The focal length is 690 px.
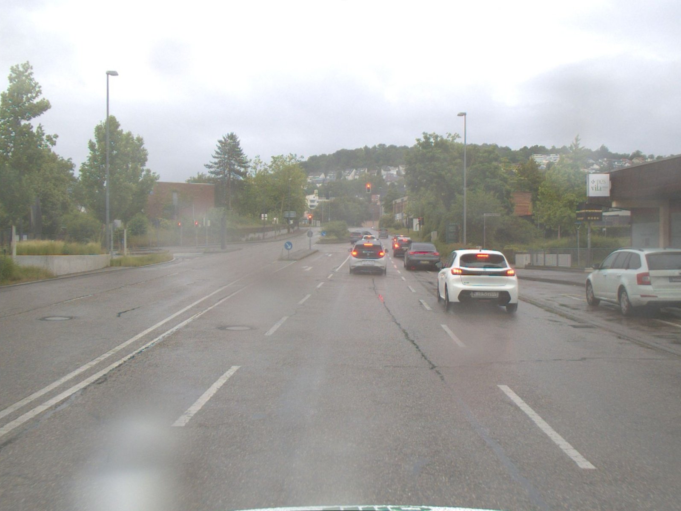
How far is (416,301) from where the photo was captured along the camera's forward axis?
1793cm

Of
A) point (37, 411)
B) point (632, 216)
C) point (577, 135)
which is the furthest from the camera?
point (577, 135)

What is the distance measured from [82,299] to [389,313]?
789 centimetres

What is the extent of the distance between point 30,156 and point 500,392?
22992 millimetres

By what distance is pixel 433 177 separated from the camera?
194 feet

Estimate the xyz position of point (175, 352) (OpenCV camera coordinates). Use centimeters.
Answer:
(-233, 131, 969)

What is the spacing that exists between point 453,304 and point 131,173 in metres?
27.7

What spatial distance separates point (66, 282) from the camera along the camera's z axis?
2278 centimetres

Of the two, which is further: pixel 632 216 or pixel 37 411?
pixel 632 216

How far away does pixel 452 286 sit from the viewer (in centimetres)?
1595

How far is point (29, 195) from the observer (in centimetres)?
2474

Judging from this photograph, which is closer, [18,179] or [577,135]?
[18,179]

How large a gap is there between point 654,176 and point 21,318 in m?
19.9

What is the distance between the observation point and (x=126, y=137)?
44.7 metres

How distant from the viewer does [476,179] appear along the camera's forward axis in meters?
57.8

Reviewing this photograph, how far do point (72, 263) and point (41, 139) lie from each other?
5.36 m

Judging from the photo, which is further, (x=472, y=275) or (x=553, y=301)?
(x=553, y=301)

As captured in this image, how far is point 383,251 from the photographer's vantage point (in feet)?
106

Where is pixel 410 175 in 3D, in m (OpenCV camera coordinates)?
(6.15, -6.67, 60.07)

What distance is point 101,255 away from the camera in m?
33.5

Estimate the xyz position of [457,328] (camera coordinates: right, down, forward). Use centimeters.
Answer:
(219, 130, 1284)

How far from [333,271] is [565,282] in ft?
36.5

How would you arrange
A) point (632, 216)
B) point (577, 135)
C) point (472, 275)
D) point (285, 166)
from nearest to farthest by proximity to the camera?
point (472, 275)
point (632, 216)
point (285, 166)
point (577, 135)
